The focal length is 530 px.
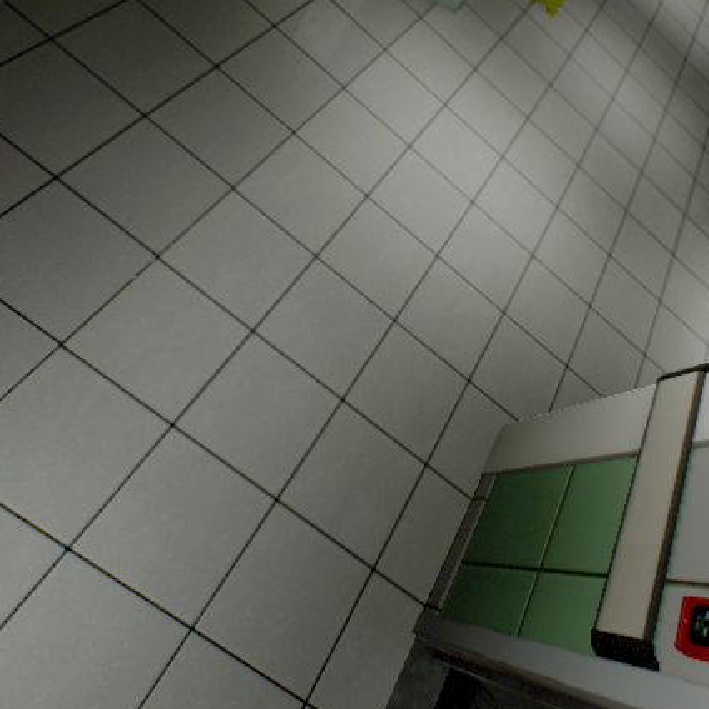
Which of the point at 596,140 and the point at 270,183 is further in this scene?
the point at 596,140

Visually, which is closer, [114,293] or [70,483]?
[70,483]

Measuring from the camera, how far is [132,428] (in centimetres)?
210

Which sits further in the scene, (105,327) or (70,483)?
(105,327)

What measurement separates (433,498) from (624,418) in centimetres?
94

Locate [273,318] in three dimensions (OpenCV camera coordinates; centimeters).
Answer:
(-35, -17, 242)

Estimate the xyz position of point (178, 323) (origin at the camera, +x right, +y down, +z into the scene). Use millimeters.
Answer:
(-712, -137, 2262)

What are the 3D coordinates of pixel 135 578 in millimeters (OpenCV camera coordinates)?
(-739, 756, 1988)

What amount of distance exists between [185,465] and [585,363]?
7.39 ft

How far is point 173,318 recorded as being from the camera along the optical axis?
2.26 meters

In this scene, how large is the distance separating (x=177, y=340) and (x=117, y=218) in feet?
1.90

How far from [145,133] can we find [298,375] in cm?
130

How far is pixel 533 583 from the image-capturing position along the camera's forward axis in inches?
74.0

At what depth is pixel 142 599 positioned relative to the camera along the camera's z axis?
1.98 m

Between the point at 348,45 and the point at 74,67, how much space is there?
4.93 feet

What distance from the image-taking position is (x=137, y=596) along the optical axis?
1977 millimetres

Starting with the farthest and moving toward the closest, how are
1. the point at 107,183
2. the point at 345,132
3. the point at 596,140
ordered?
the point at 596,140 > the point at 345,132 > the point at 107,183

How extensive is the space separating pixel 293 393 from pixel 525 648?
1271 millimetres

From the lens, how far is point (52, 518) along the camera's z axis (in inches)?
76.5

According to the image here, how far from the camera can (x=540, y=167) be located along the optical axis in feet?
11.3

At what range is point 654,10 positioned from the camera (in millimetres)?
4810

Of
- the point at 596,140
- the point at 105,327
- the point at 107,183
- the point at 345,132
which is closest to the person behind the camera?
the point at 105,327

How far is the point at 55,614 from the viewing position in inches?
74.2
